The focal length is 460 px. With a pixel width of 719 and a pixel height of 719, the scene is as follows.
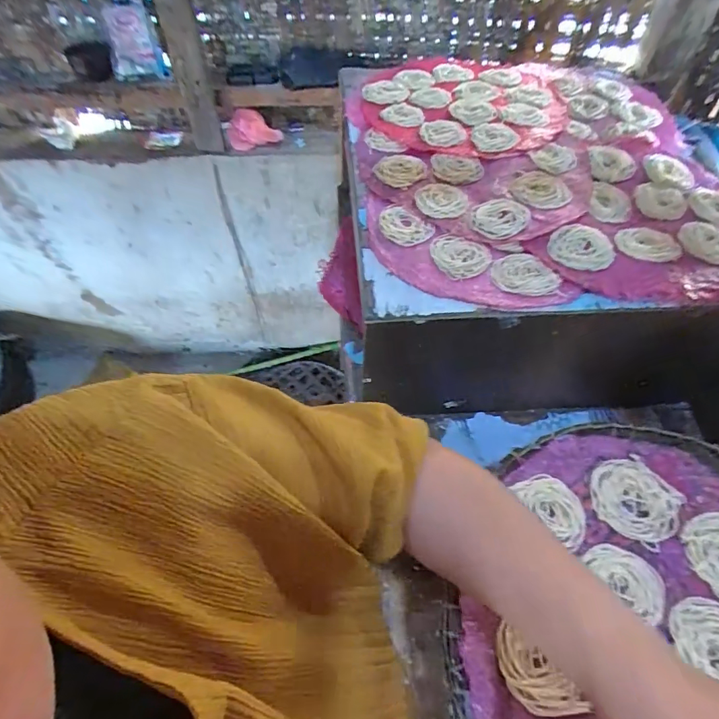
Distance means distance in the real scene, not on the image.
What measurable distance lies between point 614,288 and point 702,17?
77.5 centimetres

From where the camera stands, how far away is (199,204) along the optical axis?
3.794 feet

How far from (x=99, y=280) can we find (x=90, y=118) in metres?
0.48

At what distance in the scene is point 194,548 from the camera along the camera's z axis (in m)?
0.20

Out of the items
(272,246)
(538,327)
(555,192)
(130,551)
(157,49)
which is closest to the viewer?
(130,551)

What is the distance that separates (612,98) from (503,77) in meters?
0.19

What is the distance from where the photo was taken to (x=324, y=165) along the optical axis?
1.10 meters

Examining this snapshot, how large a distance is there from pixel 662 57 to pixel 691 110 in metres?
0.13

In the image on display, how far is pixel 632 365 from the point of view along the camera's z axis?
595mm

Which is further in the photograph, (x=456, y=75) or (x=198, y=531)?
(x=456, y=75)

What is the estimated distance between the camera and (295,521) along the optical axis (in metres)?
0.23

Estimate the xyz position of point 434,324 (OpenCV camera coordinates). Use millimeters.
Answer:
(87, -41, 526)

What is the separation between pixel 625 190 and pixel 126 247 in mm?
1238

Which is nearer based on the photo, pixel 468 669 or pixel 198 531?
pixel 198 531

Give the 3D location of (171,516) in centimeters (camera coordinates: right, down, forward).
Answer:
(-8.1, 6.7, 19.6)

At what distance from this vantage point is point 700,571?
1.301ft

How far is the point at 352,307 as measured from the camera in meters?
0.84

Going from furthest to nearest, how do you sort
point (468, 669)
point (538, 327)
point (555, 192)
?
point (555, 192) > point (538, 327) > point (468, 669)

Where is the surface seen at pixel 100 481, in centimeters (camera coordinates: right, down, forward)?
(-10.6, 5.0, 18.7)

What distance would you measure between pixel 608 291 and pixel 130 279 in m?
1.32

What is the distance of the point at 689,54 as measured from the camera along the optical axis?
935mm

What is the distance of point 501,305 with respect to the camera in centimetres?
52.4
